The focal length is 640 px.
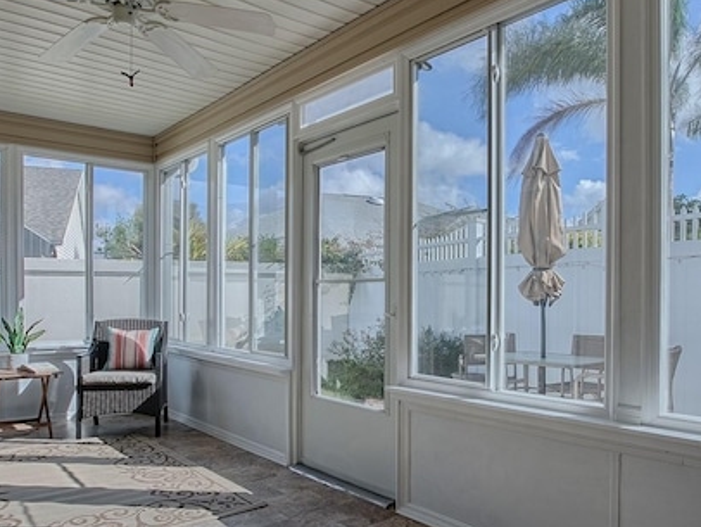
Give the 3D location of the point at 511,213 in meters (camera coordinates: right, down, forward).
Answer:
(0.78, -0.24, 3.07)

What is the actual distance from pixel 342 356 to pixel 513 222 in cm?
159

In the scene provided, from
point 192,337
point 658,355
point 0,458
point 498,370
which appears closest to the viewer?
point 658,355

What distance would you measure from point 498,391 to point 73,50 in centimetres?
286

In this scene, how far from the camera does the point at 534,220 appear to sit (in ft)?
9.53

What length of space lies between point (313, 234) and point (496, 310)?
5.70 ft

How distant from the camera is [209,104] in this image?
574 centimetres

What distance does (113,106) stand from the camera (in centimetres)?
581

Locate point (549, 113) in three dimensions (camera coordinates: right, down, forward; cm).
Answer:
(91, -68, 293)

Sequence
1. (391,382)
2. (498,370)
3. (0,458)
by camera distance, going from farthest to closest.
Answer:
(0,458)
(391,382)
(498,370)

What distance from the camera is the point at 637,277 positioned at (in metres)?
2.46

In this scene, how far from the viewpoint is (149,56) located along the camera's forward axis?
15.0ft

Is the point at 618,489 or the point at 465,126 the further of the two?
the point at 465,126

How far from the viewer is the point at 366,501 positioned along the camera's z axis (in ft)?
11.8

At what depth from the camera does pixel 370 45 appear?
3.92 meters

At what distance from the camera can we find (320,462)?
4.23 meters

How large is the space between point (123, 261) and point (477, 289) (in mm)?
4545

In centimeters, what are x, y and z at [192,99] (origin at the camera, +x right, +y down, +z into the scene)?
(-133, -138, 561)

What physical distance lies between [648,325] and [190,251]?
4569 mm

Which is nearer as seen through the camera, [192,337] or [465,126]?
[465,126]

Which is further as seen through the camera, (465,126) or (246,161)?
(246,161)

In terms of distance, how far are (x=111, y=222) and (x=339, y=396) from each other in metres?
3.65

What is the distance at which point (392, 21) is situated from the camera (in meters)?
3.75
